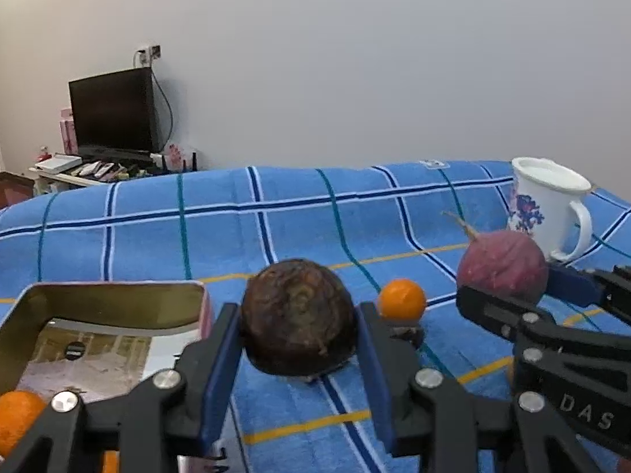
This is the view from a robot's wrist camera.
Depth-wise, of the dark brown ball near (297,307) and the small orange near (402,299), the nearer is the dark brown ball.
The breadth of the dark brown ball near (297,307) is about 3.7cm.
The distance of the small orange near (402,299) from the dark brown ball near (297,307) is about 15.1cm.
